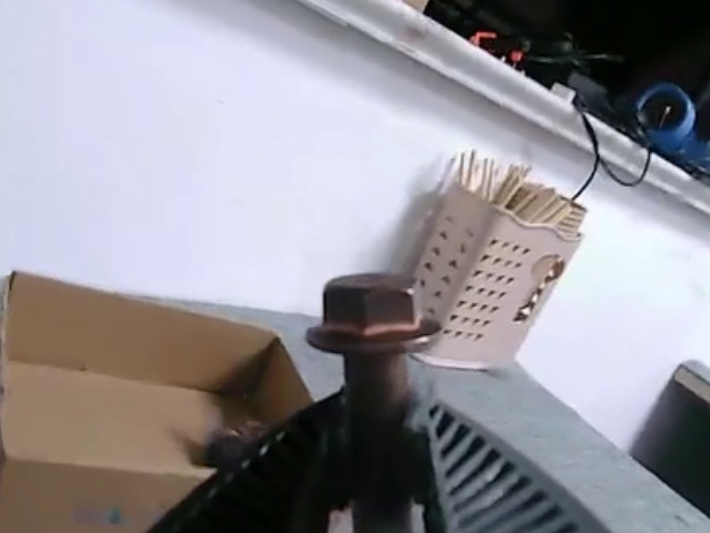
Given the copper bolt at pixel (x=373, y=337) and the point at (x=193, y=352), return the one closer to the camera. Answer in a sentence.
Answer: Of the copper bolt at pixel (x=373, y=337) and the point at (x=193, y=352), the camera is closer to the copper bolt at pixel (x=373, y=337).
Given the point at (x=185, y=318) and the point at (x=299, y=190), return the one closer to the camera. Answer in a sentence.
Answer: Of the point at (x=185, y=318) and the point at (x=299, y=190), the camera is closer to the point at (x=185, y=318).
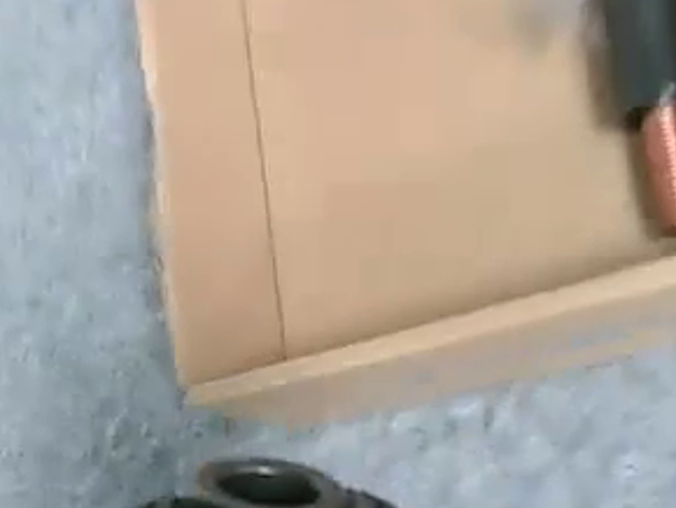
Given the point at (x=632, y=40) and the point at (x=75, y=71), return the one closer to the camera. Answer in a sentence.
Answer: Of the point at (x=632, y=40) and the point at (x=75, y=71), the camera is closer to the point at (x=632, y=40).
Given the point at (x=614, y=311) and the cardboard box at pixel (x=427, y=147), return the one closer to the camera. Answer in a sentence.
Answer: Of the point at (x=614, y=311) and the cardboard box at pixel (x=427, y=147), the camera is closer to the point at (x=614, y=311).
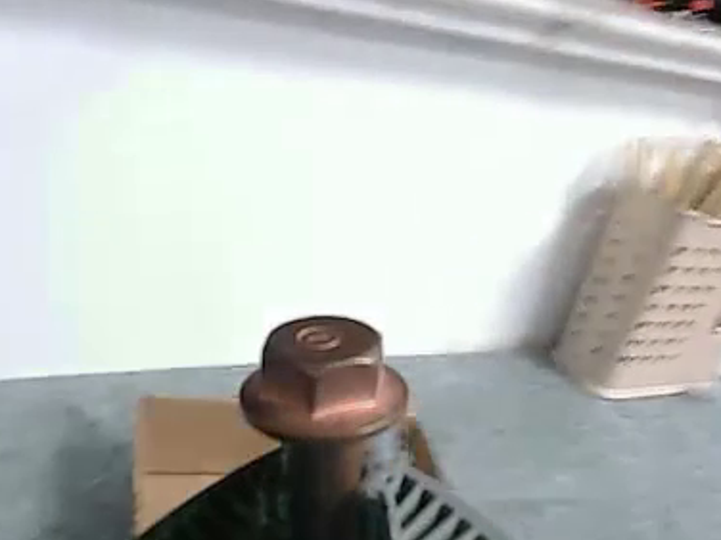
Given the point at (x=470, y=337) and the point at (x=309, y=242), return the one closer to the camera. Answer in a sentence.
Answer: Of the point at (x=470, y=337) and the point at (x=309, y=242), the camera is closer to the point at (x=309, y=242).
